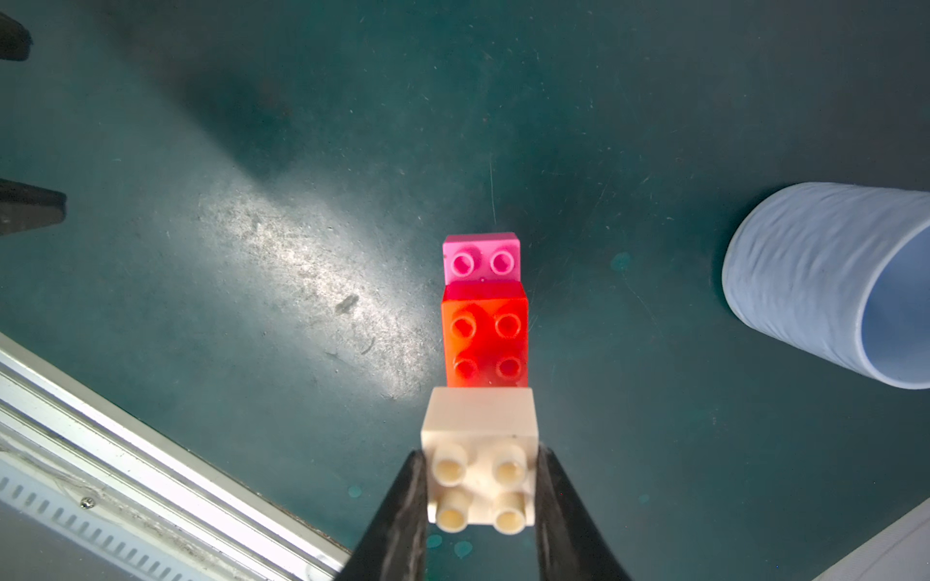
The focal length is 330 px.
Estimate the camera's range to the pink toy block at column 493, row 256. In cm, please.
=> About 13.3 cm.
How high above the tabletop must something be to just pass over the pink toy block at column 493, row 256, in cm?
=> About 10.4 cm.
